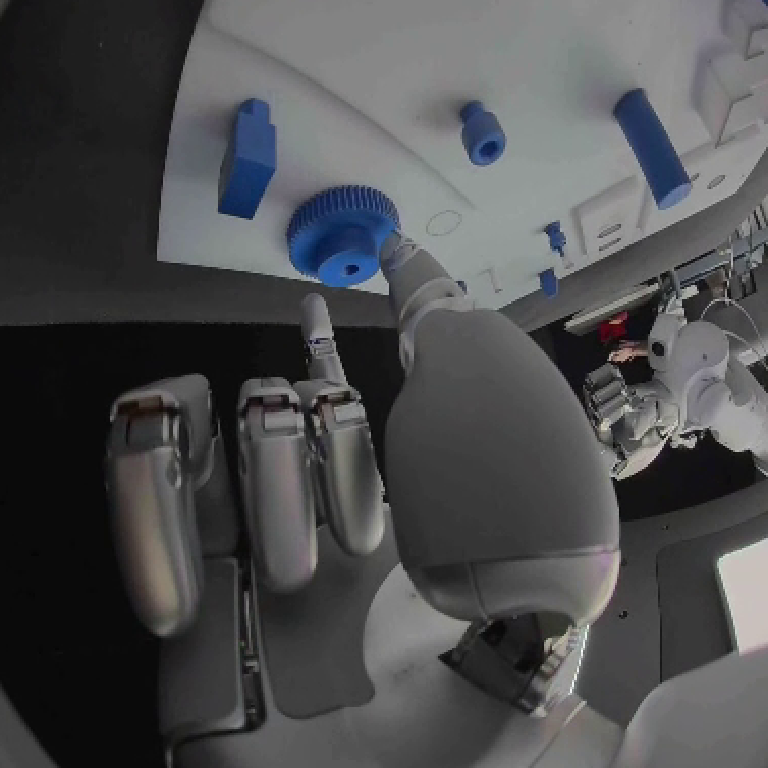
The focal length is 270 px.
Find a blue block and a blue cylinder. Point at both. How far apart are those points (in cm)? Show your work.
Blue block: at (249, 159), depth ≈ 6.0 cm
Blue cylinder: at (483, 139), depth ≈ 7.0 cm
Difference across the image ≈ 6.6 cm
Depth difference = 7.0 − 6.0 = 1.0 cm
Distance = √(difference across the image² + depth difference²) = √(6.6² + 1.0²) = 6.7 cm
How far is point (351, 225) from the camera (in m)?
0.12
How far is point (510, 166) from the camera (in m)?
0.10
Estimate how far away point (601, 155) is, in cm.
11.2
